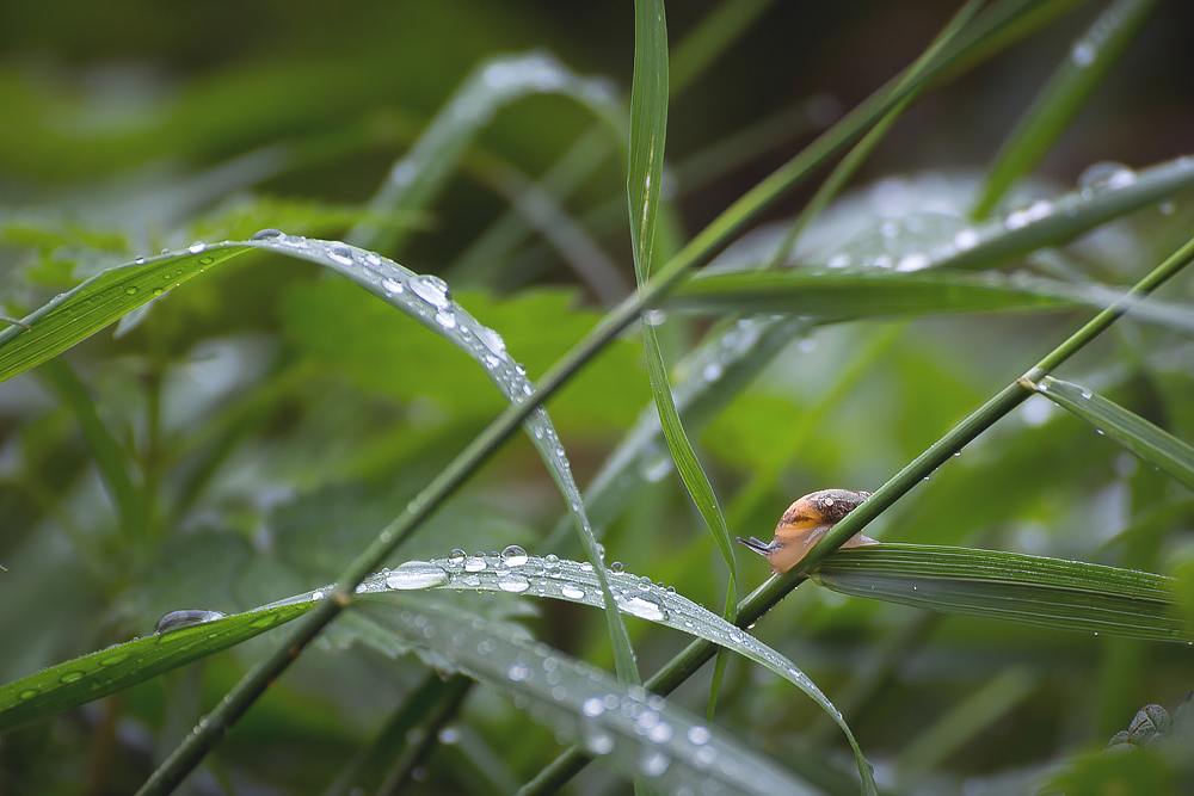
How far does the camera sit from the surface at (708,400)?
About 10.5 centimeters.

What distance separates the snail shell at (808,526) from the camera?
About 8.4 centimeters.

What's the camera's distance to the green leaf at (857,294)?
About 7.3 centimeters.

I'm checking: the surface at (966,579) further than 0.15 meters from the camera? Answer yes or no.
No.

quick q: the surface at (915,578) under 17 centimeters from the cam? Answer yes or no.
Yes.

